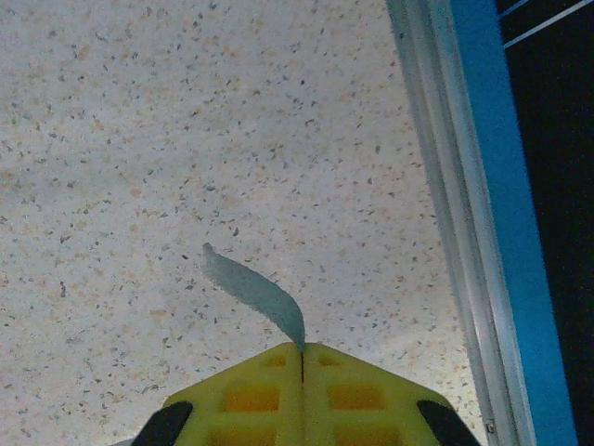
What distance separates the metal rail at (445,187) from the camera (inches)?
Maybe 8.9 in.
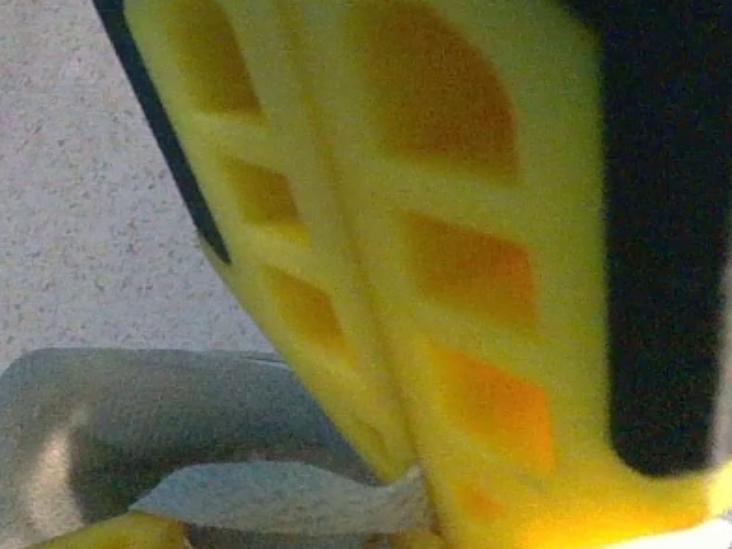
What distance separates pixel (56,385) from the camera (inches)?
Maybe 5.4 in.
